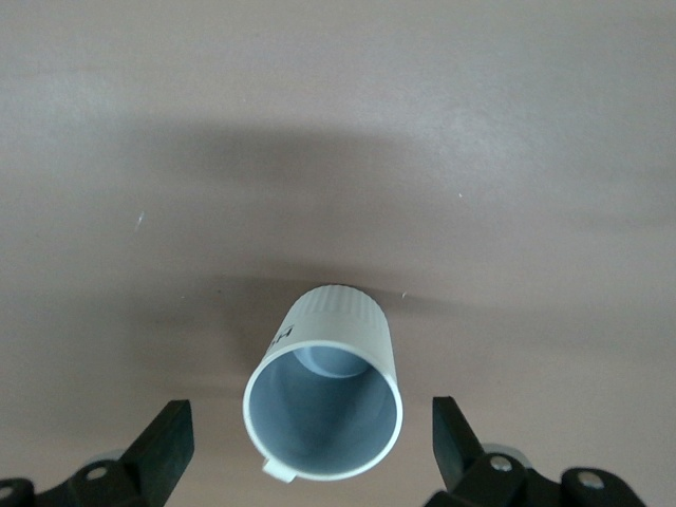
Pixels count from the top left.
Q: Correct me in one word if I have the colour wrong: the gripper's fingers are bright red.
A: Black
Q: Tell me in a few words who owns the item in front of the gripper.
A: Can't tell from the photo.
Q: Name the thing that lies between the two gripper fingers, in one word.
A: Cup
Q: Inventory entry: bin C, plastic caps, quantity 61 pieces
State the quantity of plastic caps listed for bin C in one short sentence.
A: The listed quantity is 61 pieces.
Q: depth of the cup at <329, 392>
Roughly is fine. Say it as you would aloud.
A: Two hundred ninety-two millimetres
